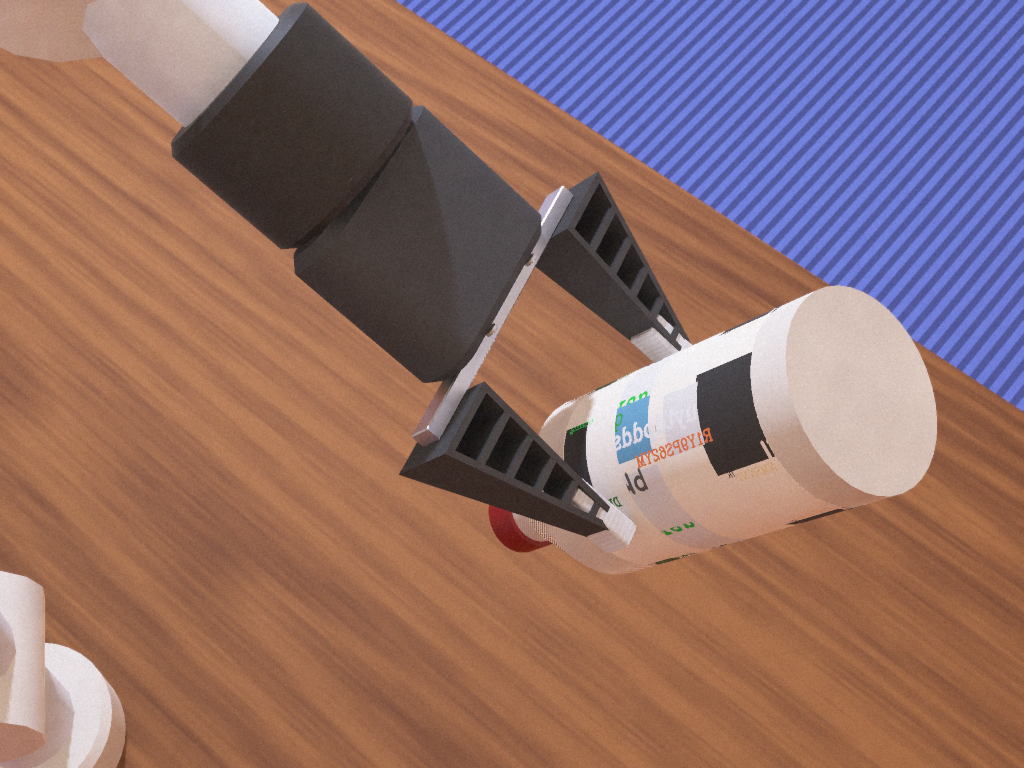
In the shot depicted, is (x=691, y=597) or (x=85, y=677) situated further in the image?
(x=691, y=597)

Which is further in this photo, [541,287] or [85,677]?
[541,287]

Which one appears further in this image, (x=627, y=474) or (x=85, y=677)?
(x=85, y=677)

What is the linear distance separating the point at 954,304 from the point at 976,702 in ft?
3.770

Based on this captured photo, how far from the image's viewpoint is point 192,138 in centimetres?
45.7

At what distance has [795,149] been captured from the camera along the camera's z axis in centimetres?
191.7

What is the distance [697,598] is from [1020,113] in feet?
4.577

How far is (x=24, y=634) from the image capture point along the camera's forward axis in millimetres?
615

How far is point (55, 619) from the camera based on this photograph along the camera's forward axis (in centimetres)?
75.0

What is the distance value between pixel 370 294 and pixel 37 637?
254 mm

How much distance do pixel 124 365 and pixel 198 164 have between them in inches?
14.85

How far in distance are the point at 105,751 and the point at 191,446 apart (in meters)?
0.173

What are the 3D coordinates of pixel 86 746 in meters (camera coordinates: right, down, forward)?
(-0.194, 0.165, 0.683)

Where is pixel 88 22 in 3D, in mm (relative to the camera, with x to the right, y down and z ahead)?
(-128, -109, 451)

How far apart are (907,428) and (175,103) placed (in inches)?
9.92

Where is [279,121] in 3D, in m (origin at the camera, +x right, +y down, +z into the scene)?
(-0.070, -0.079, 0.452)

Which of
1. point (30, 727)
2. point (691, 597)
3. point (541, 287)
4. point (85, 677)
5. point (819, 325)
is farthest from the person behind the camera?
point (541, 287)

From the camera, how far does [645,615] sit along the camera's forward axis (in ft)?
2.451

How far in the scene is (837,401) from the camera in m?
0.461

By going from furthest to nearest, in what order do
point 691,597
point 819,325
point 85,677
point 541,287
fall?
point 541,287, point 691,597, point 85,677, point 819,325

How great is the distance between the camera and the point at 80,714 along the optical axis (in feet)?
2.265

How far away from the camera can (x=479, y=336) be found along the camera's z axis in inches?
19.25

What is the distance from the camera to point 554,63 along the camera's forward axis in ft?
6.530
